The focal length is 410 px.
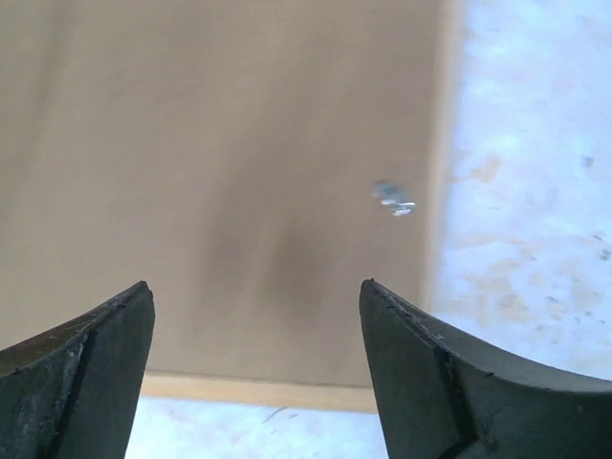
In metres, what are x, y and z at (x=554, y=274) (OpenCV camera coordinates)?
(0.148, 0.027, 0.260)

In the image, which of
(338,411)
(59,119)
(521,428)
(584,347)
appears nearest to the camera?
(521,428)

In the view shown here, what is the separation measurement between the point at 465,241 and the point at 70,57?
24.8 centimetres

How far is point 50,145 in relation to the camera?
21.8cm

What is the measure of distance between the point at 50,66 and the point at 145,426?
0.22m

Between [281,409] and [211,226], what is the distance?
0.12m

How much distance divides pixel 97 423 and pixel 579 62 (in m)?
0.29

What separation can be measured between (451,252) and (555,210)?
0.07 meters

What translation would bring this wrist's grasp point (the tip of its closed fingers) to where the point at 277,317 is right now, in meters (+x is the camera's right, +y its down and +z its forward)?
(0.001, 0.029, 0.089)

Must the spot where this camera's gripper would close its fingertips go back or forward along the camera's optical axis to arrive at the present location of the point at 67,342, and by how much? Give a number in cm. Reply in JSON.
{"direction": "back", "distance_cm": 6.4}

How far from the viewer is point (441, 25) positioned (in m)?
0.23

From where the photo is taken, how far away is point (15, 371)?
0.216ft

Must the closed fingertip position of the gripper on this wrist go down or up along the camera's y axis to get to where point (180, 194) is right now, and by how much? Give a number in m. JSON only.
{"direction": "up", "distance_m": 0.041}

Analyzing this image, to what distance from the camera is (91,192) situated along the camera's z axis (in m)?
0.22

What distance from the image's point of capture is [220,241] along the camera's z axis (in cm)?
23.0

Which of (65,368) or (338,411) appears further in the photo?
(338,411)

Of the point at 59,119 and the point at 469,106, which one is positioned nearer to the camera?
the point at 59,119

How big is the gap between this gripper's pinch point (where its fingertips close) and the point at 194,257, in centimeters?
9.4

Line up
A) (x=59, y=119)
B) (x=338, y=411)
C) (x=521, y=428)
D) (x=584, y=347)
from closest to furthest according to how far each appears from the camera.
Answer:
1. (x=521, y=428)
2. (x=59, y=119)
3. (x=338, y=411)
4. (x=584, y=347)

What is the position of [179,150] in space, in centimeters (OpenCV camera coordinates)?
(-7.0, -4.4, 22.4)

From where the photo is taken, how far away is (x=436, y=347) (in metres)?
0.09

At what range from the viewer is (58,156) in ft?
0.72

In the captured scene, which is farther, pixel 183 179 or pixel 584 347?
pixel 584 347

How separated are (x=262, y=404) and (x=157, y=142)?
0.540 feet

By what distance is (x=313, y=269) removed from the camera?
23.6 centimetres

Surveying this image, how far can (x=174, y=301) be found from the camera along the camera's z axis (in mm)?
230

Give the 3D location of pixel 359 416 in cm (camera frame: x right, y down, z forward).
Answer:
(3.2, 11.6, 25.8)
